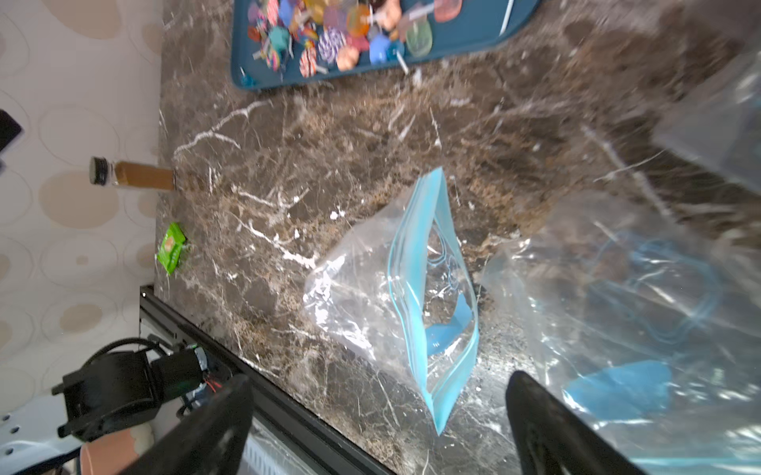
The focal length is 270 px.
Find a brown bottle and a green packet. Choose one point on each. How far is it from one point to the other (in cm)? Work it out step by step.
Brown bottle: at (123, 173), depth ≈ 44.0 cm
Green packet: at (173, 241), depth ≈ 48.3 cm
Offset in the image plane ≈ 11.7 cm
Depth offset = 48.3 − 44.0 = 4.3 cm
Total distance = √(offset in the image plane² + depth offset²) = √(11.7² + 4.3²) = 12.5 cm
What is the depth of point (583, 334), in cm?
17.4
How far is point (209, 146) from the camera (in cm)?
43.1
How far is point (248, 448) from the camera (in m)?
0.380
